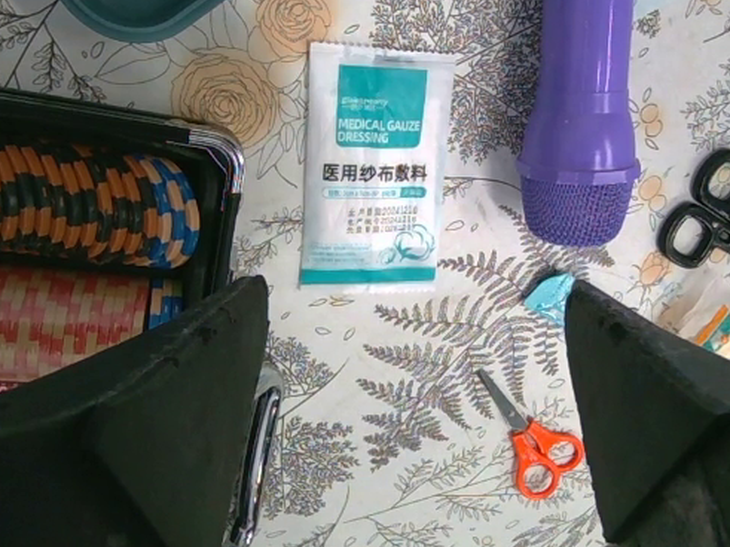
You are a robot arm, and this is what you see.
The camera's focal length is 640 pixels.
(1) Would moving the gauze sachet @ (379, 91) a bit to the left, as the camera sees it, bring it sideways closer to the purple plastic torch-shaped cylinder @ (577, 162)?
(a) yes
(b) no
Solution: (b)
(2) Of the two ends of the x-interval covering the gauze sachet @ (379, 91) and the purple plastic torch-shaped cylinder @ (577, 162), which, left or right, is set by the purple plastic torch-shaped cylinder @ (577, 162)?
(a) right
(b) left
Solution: (a)
